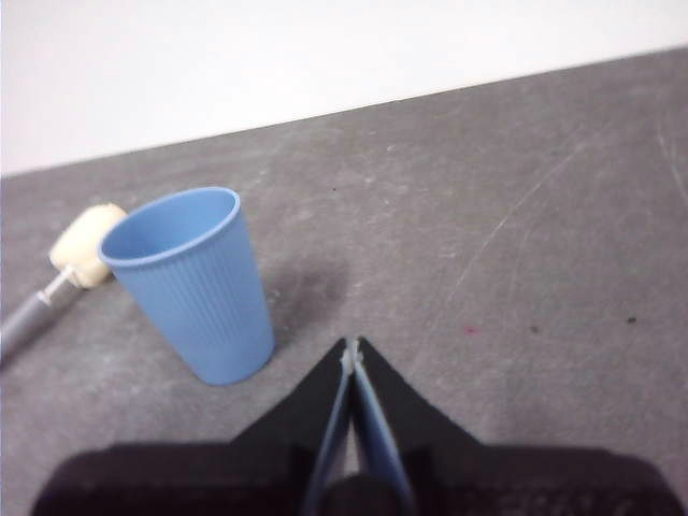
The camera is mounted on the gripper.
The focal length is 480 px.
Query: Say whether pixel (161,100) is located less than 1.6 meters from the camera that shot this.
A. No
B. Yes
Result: B
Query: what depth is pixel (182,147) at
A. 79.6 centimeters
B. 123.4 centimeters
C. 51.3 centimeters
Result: A
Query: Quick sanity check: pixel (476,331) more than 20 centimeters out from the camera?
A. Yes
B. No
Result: A
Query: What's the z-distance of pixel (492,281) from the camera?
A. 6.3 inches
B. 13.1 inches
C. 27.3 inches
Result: B
